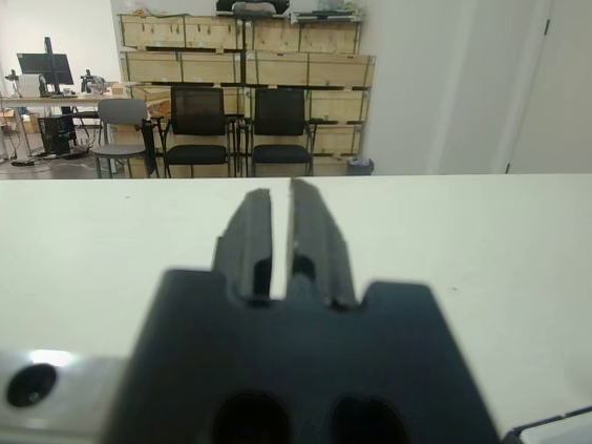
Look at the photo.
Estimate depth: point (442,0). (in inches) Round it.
Maybe 87 in.
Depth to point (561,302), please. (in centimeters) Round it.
Estimated at 31 cm.
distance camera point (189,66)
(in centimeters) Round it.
267 cm or so.
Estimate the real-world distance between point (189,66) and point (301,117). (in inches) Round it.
Roughly 43 in in a straight line.
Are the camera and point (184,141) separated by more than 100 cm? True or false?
True
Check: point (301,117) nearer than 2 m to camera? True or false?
False
